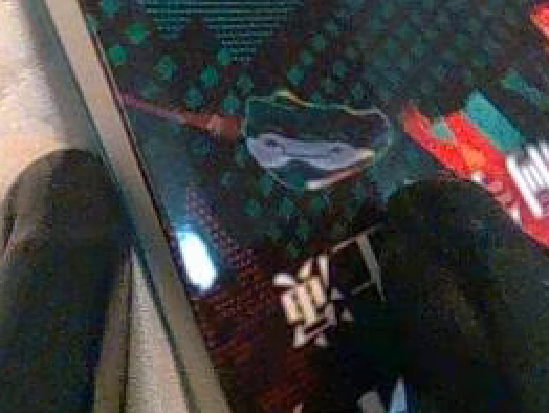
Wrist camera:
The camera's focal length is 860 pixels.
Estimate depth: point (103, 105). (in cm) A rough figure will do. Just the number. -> 9
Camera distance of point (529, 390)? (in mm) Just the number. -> 68
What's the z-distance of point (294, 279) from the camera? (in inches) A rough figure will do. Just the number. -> 4
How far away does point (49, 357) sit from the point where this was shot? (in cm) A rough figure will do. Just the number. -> 7
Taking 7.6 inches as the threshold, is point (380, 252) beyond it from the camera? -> No.
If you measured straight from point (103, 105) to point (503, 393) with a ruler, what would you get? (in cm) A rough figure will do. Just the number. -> 5
